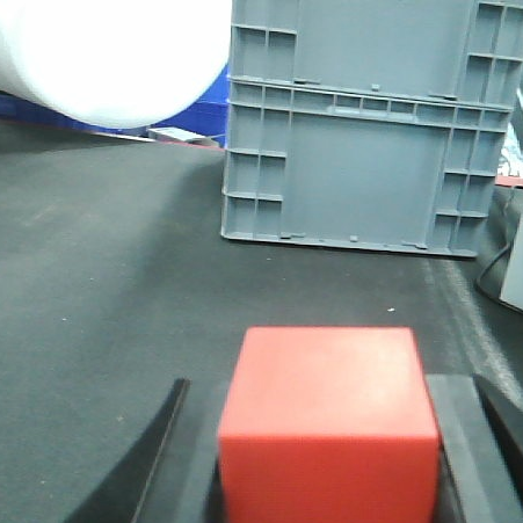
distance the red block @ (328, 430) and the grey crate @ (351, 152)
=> 74.9 cm.
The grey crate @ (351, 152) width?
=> 21.9 cm.
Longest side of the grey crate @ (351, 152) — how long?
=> 38.2 cm.
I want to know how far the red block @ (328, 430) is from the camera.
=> 8.4 cm.
